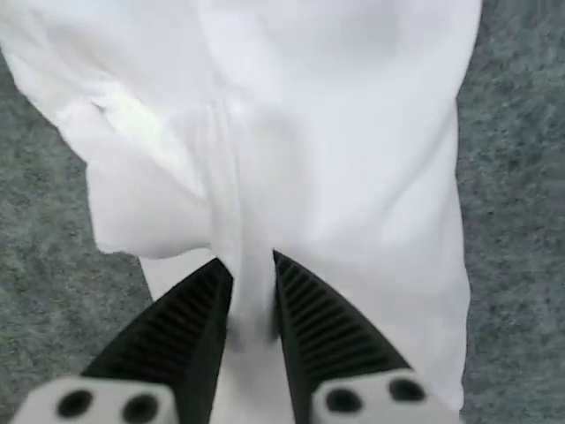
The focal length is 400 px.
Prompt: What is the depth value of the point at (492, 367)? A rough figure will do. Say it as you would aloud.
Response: Nineteen centimetres.

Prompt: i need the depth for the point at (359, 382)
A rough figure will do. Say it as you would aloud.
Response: Eight centimetres.

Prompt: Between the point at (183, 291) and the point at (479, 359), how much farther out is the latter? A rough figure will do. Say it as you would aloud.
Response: Eight centimetres.

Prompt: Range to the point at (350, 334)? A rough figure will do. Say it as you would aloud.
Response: Nine centimetres.

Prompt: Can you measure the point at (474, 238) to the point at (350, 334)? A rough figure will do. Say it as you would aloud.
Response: Nine centimetres.

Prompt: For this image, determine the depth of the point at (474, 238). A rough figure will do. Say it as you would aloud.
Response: Sixteen centimetres.

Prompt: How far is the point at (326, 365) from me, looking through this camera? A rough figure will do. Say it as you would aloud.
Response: Eight centimetres.

